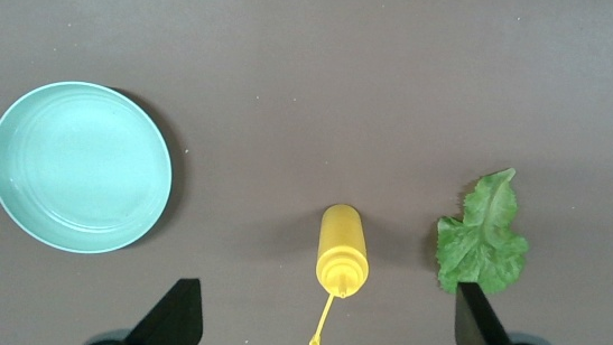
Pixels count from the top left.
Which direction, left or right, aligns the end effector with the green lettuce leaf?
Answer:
Right.
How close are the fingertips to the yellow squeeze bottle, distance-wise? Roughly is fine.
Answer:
Approx. 229 millimetres.
